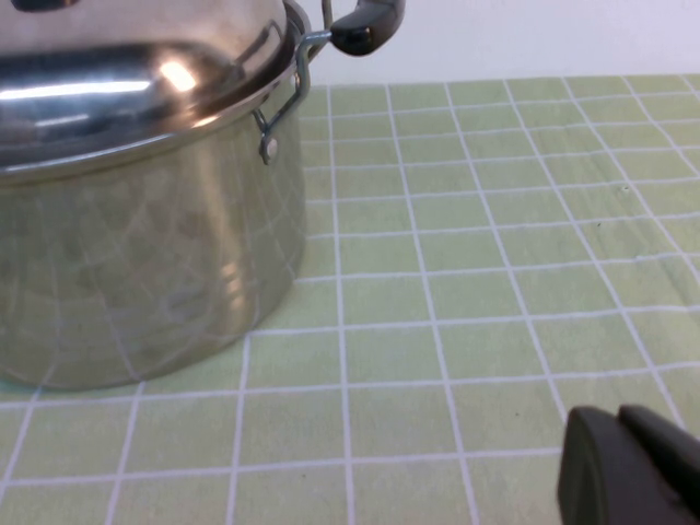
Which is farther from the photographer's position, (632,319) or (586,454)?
(632,319)

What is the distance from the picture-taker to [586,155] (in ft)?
1.520

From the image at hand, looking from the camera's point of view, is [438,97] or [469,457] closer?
[469,457]

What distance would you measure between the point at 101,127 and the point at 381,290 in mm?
180

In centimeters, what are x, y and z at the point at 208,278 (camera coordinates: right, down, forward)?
(-6.2, 0.1, 29.6)

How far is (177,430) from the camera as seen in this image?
298 mm

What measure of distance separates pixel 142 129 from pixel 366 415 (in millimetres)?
157

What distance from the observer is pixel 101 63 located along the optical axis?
0.233 metres

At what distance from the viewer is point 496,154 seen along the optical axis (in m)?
0.465

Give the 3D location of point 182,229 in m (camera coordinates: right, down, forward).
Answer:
(-0.067, -0.019, 0.269)

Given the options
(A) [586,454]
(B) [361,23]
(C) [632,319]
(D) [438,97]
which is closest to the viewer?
(A) [586,454]

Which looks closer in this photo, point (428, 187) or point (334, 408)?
point (334, 408)

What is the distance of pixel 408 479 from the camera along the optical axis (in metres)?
0.281

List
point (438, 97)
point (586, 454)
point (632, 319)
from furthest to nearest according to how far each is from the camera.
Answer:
point (438, 97)
point (632, 319)
point (586, 454)

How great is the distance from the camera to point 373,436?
0.972 feet

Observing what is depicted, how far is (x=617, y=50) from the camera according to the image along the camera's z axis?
542 mm

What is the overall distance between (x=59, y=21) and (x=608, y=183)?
0.341m

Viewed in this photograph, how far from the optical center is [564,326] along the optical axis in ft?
1.133

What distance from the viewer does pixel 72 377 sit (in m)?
0.305

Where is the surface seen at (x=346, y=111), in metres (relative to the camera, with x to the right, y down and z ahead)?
(-0.001, -0.128, 0.512)

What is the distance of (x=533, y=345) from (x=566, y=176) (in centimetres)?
15.8

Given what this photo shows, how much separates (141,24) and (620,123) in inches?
14.77

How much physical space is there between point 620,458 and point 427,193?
0.347 metres
